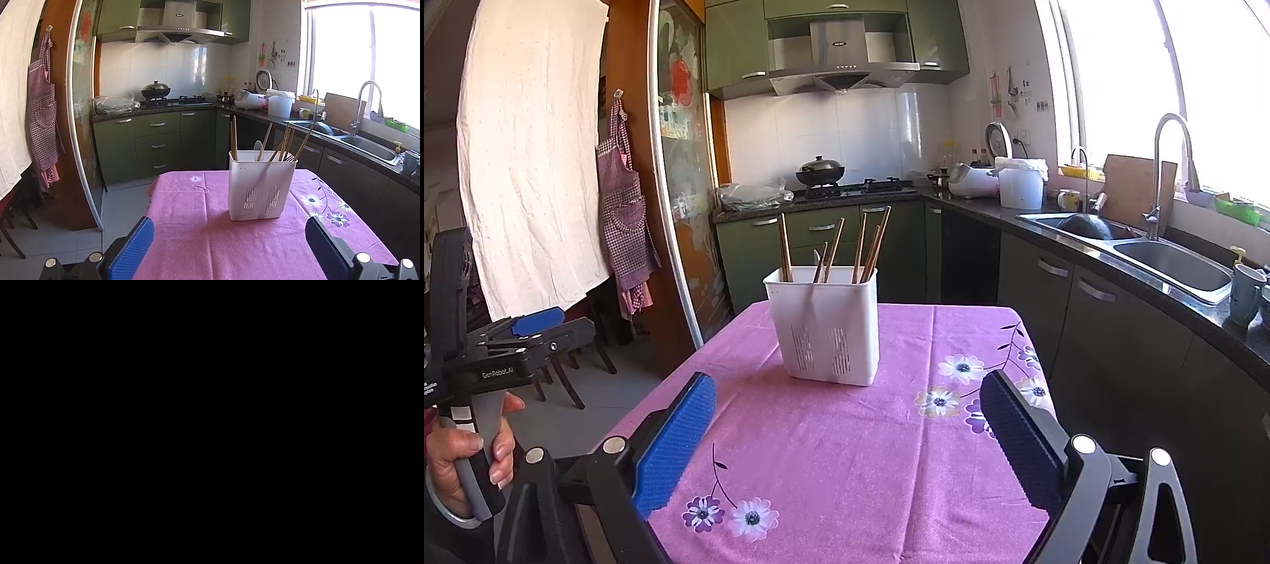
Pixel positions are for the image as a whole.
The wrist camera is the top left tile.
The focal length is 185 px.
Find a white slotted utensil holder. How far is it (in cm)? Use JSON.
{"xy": [261, 186], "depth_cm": 38.9}
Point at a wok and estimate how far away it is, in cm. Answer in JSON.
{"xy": [155, 90], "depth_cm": 161.5}
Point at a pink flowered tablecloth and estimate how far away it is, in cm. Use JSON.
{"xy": [218, 259], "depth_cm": 32.3}
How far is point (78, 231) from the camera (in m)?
1.077
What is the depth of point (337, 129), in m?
1.202
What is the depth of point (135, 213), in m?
1.423
